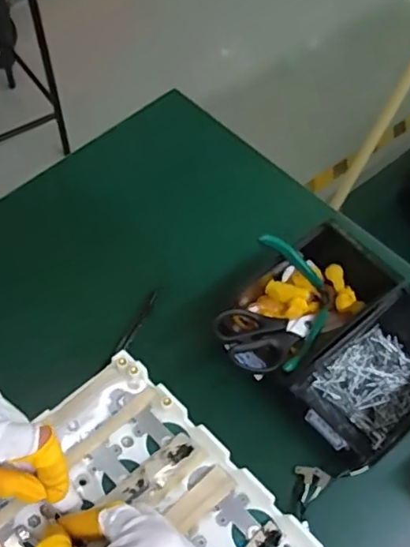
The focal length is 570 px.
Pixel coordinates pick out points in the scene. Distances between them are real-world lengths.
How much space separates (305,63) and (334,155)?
1.185ft

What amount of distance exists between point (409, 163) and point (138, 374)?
1.54 metres

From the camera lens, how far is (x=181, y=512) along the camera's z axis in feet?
1.22

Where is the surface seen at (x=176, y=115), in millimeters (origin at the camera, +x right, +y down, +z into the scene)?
(-44, -209, 821)

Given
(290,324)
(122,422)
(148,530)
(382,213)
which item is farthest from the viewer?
(382,213)

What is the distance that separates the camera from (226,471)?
1.297 ft

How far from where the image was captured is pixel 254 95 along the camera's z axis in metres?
2.43

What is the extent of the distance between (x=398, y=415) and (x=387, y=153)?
71.42 inches

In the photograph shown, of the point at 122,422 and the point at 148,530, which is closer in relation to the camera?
the point at 148,530

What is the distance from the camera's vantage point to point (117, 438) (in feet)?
1.30

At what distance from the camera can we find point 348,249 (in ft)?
2.18

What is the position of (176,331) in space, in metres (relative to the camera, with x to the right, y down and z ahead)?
(-0.034, 0.069, 0.650)

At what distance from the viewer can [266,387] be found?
594 mm

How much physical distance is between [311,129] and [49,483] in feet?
7.47

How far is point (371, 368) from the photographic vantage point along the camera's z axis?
645 mm

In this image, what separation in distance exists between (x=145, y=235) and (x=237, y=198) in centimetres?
13.9

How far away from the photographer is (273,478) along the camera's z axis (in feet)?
1.86

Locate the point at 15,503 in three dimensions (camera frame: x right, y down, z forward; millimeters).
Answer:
(-128, 156, 354)

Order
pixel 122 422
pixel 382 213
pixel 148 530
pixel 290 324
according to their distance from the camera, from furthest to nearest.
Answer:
pixel 382 213, pixel 290 324, pixel 122 422, pixel 148 530

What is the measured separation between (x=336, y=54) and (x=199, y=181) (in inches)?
69.81

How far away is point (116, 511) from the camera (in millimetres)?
314

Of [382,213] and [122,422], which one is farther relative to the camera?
[382,213]
